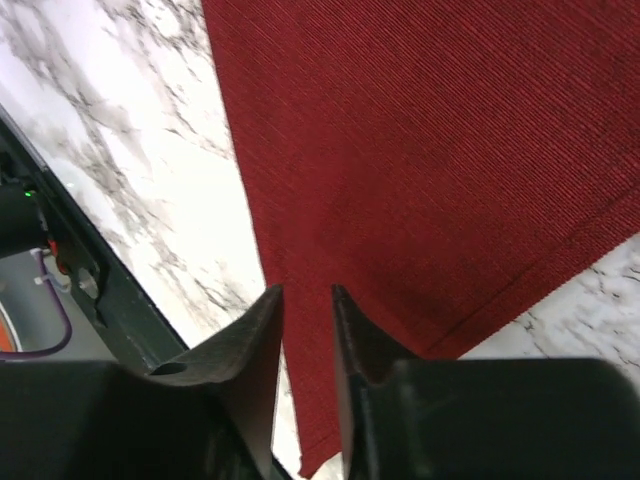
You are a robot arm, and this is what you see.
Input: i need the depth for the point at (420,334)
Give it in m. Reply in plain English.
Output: The point at (420,334) sits about 0.156 meters away.
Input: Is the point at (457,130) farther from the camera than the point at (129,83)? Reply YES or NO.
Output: NO.
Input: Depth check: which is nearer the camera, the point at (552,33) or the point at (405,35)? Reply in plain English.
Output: The point at (552,33).
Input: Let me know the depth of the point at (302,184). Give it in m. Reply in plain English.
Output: It's 0.167 meters away.
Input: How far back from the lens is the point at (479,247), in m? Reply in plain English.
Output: 0.130 meters or so.
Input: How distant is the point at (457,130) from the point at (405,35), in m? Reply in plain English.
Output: That's roughly 0.034 meters.
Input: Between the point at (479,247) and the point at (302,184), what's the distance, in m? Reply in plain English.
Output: About 0.076 meters, straight-line.
